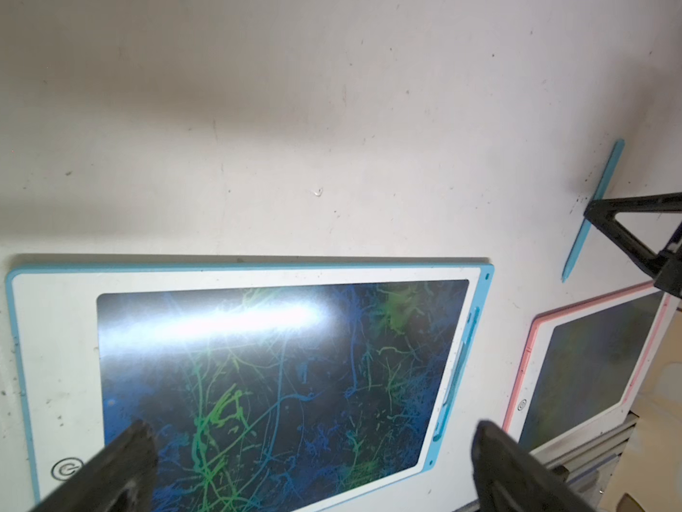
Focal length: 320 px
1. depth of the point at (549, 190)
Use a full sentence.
Seen from the camera, the point at (549, 190) lies at a depth of 273mm.
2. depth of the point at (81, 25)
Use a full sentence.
Seen from the camera, the point at (81, 25) lies at a depth of 108mm.
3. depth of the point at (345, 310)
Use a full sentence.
Seen from the camera, the point at (345, 310) lies at a depth of 204mm.
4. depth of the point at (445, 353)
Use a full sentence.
Seen from the camera, the point at (445, 353) lies at a depth of 268mm.
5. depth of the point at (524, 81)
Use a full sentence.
Seen from the camera, the point at (524, 81) lies at a depth of 223mm.
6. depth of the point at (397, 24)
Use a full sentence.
Seen from the camera, the point at (397, 24) lies at a depth of 167mm.
